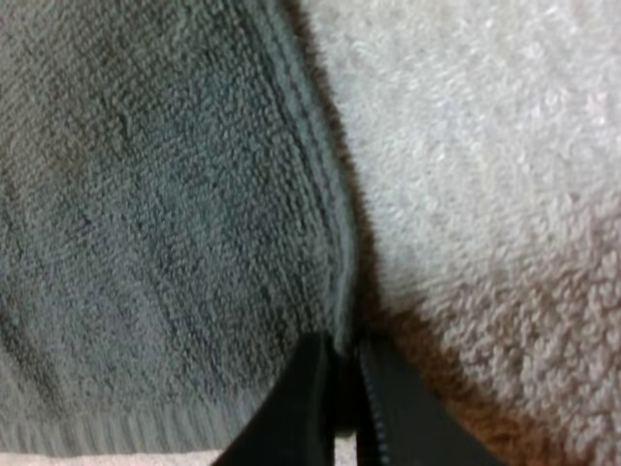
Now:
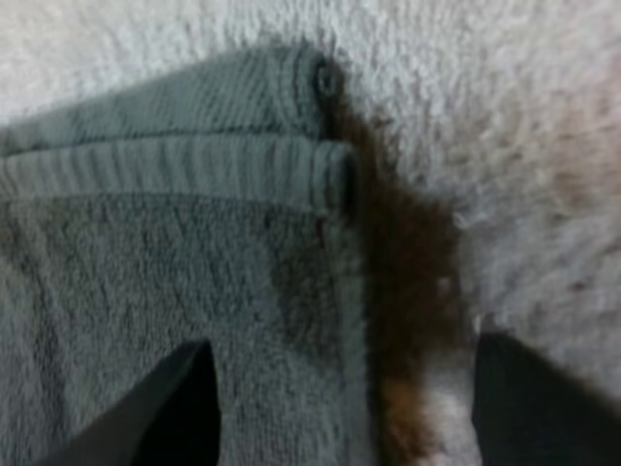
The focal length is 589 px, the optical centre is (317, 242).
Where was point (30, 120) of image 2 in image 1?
out of view
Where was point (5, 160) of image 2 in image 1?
out of view
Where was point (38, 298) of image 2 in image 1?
out of view
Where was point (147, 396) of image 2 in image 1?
on the gripper
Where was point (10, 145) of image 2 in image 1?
out of view
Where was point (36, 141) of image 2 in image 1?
out of view
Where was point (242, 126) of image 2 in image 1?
out of view
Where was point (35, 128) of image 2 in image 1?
out of view
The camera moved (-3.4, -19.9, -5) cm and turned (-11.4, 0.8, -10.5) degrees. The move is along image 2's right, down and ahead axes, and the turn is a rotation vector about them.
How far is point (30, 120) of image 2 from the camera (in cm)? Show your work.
Match in image 1: out of view, so can't triangulate
Depth ≈ 17.9 cm
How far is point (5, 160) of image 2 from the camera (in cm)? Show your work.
Match in image 1: out of view, so can't triangulate
Depth ≈ 17.8 cm
